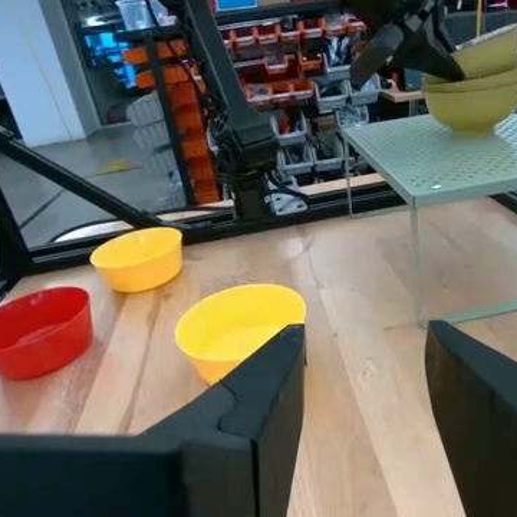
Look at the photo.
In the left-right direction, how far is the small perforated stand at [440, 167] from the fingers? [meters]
0.109 m right
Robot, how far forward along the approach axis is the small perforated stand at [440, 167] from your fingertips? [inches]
around 14.0 in
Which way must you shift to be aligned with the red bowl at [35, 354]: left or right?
left
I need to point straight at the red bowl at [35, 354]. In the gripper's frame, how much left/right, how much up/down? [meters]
0.282 m left and 0.185 m down
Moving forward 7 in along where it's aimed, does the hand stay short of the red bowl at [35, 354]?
yes
